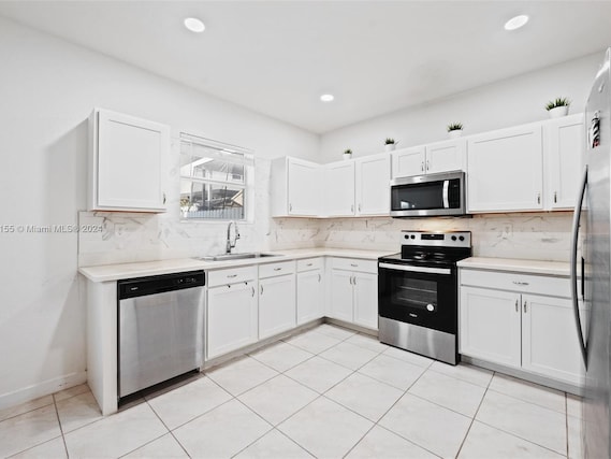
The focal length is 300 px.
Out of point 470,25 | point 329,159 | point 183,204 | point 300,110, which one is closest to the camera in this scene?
point 470,25

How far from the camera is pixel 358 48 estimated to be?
2.56 metres

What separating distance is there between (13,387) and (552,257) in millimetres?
4512

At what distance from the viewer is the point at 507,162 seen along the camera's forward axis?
2725 mm

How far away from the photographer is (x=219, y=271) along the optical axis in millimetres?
2691

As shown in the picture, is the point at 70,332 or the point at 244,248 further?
the point at 244,248

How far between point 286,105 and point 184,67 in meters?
1.29

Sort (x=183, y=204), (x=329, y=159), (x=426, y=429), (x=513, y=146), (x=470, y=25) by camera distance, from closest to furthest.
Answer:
(x=426, y=429) → (x=470, y=25) → (x=513, y=146) → (x=183, y=204) → (x=329, y=159)

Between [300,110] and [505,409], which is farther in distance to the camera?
[300,110]

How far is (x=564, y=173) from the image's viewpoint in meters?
2.45

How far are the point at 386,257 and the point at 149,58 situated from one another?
2948 millimetres

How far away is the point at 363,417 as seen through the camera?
1.98 metres

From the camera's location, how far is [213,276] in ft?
8.65

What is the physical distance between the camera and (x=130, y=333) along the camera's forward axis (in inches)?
83.8

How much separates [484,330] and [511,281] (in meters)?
0.49

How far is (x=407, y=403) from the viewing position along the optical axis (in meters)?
2.12

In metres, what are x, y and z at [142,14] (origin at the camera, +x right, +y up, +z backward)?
(-1.17, 1.54, -2.14)

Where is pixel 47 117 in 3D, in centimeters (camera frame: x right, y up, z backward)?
(-199, 86, -231)

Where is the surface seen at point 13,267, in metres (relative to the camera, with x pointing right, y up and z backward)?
(-2.11, -0.27, -2.18)

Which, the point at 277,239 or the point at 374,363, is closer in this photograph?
the point at 374,363

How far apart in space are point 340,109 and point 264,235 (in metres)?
1.93

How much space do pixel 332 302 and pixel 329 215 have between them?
1.22 m

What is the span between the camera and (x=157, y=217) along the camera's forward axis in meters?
2.92
